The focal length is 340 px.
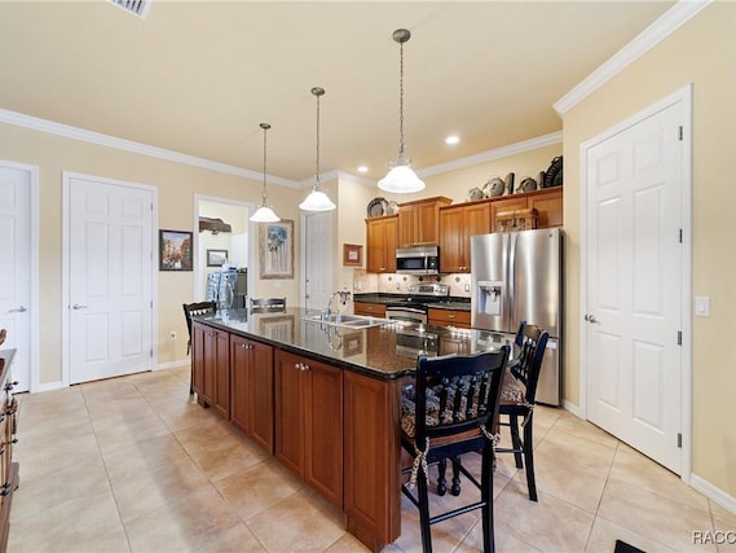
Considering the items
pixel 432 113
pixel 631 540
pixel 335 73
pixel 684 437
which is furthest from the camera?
pixel 432 113

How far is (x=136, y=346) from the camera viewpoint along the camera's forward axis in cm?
438

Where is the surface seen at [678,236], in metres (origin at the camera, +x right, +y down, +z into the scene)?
(2.00, -0.26, 2.15)

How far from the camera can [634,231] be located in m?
2.47

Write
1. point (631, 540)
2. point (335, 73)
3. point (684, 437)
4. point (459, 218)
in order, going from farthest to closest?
1. point (459, 218)
2. point (335, 73)
3. point (684, 437)
4. point (631, 540)

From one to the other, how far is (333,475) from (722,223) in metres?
2.55

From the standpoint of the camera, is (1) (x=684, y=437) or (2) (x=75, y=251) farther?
(2) (x=75, y=251)

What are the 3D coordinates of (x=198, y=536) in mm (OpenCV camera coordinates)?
(-835, 1286, 1701)

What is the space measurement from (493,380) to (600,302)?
1867mm

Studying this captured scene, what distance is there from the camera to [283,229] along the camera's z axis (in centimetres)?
588

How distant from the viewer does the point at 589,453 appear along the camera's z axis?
2416mm

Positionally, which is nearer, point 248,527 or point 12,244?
point 248,527

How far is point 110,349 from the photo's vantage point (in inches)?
165

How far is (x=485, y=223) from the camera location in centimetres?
429

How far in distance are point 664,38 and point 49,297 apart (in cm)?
597

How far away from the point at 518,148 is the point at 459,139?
31.5 inches

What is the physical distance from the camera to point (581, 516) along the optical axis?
1803 mm

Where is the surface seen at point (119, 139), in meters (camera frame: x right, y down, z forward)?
(-3.00, -1.66, 4.19)

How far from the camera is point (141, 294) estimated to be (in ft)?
14.5

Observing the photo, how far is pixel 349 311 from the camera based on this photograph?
225 inches

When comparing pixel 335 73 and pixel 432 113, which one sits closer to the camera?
pixel 335 73

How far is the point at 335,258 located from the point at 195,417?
10.1 ft

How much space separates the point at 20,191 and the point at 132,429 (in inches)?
114
